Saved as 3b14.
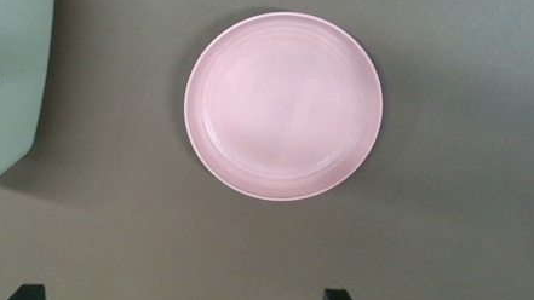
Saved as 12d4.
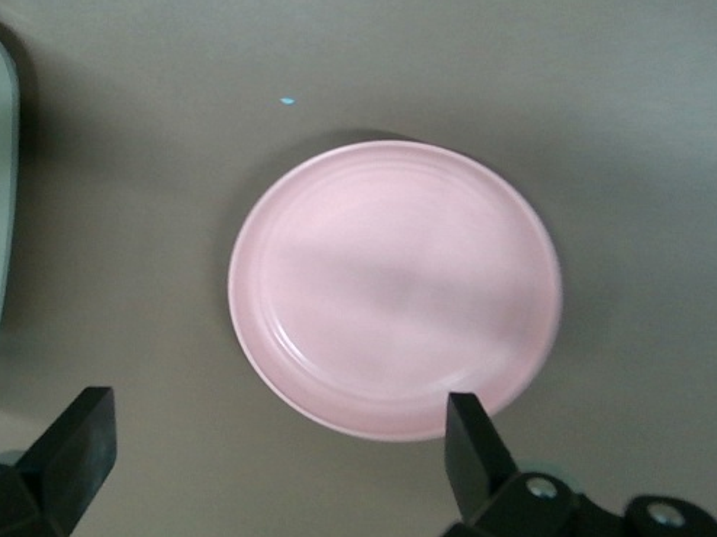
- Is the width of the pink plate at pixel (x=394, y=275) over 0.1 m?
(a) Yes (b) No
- a
